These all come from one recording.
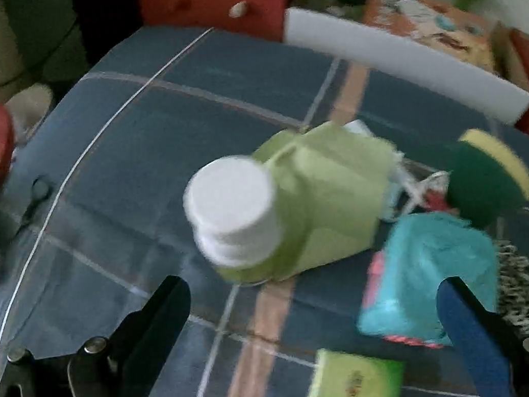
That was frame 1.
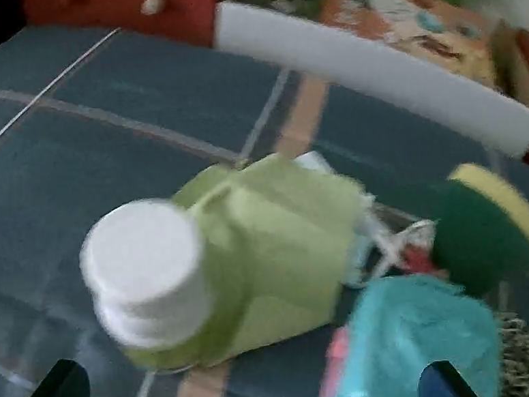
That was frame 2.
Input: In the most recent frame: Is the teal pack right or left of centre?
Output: right
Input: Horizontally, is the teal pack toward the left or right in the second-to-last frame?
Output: right
